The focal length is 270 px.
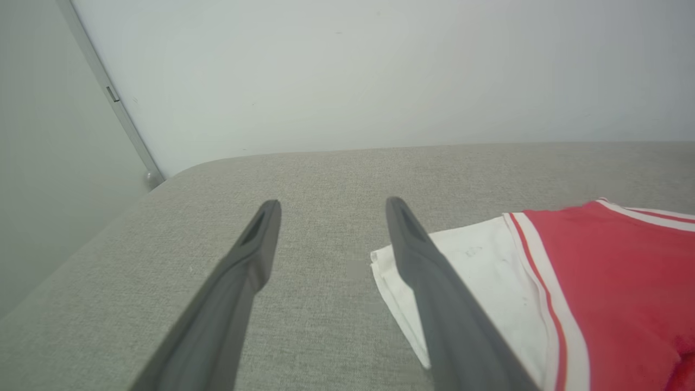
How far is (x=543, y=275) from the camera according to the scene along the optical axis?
0.611 ft

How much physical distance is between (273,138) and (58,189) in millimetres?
433

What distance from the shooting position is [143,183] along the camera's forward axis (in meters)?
0.685

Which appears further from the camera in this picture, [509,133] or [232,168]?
[509,133]

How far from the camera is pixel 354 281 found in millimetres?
203

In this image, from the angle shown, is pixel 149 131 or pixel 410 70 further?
pixel 149 131

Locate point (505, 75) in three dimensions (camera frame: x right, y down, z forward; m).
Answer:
(0.300, -0.214, 0.492)

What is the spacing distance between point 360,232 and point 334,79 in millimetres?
395

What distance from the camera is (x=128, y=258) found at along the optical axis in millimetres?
260

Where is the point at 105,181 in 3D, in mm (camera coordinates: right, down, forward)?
(-551, -16, 586)

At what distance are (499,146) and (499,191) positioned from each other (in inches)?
5.47

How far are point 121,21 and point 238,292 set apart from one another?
731 mm

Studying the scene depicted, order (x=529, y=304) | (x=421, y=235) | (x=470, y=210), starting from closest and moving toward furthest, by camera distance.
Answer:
(x=421, y=235) → (x=529, y=304) → (x=470, y=210)

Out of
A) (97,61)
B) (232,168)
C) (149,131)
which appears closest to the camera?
(232,168)

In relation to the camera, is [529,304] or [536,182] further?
[536,182]

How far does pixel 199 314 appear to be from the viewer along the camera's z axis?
2.44 inches

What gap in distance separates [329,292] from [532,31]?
551mm

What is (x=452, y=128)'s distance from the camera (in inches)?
22.10

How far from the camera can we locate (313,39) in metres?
0.502

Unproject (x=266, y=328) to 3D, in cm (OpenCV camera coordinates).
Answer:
(-5.5, 9.7, 18.0)

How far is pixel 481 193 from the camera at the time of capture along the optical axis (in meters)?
0.275

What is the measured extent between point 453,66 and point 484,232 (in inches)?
15.34

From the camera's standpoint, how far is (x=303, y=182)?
0.339 meters
